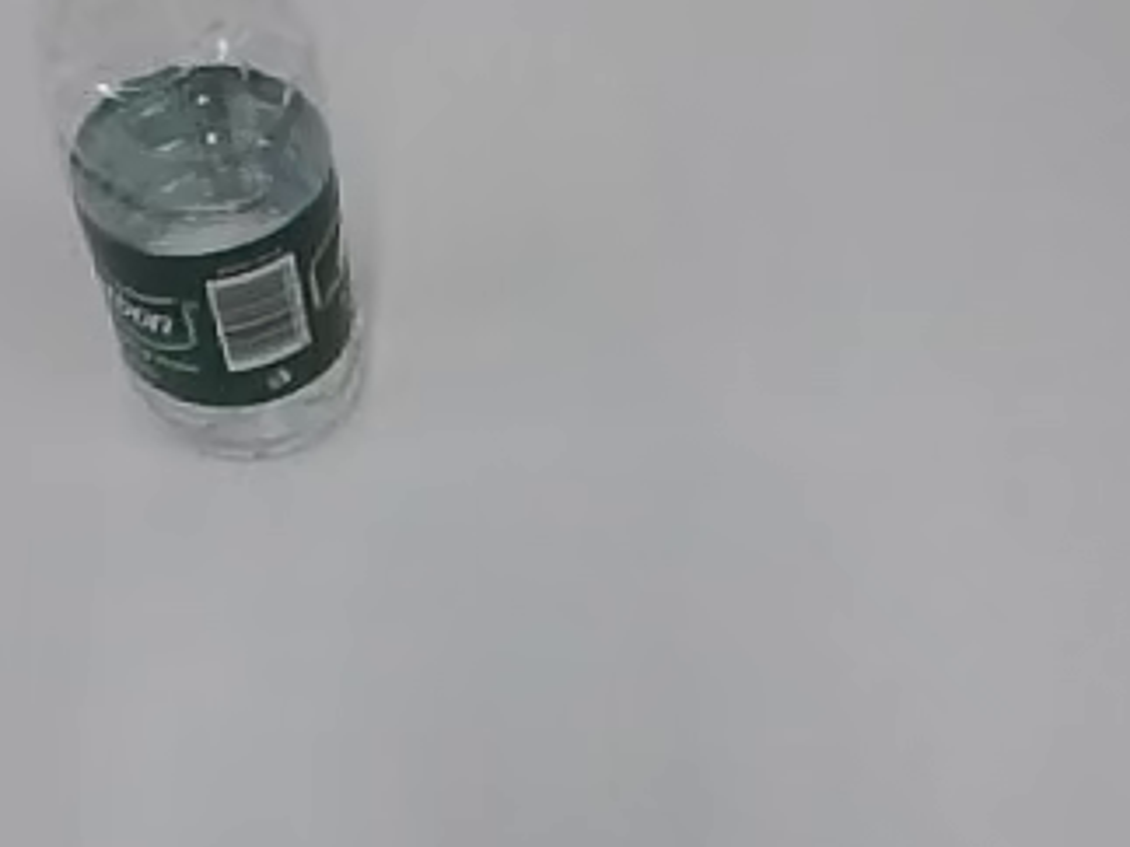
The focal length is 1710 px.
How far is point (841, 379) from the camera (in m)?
0.458
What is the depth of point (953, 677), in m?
0.406
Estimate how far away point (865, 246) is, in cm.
48.5
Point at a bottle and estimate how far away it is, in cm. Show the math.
Location: (208, 166)
Endpoints: (69, 164), (327, 100)
Size in pixels = √((327 − 69)² + (164 − 100)²) = 266 px
Real size ≈ 5.5 cm
Distance = focal length × real size / size in pixels = 1710 × 5.5 / 266 = 35.4 cm
